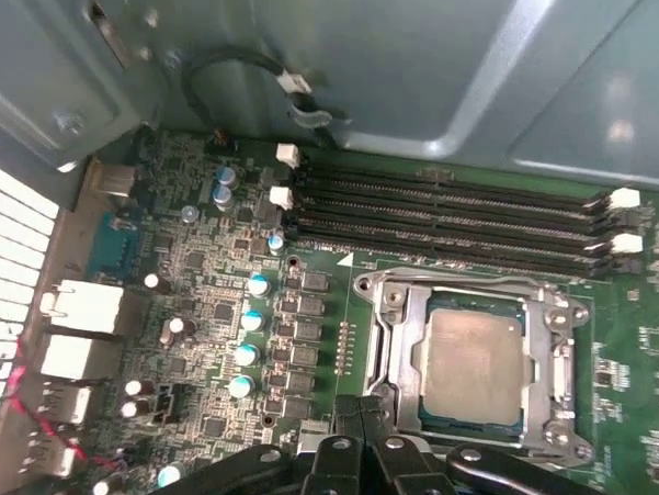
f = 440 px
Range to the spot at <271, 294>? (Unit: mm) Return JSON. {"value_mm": 187}
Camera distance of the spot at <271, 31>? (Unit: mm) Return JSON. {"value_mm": 145}
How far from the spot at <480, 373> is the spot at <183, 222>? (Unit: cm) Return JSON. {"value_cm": 14.2}
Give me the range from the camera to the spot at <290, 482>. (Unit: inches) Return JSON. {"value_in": 4.2}
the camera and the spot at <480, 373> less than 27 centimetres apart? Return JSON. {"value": true}
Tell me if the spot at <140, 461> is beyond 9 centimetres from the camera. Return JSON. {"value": true}
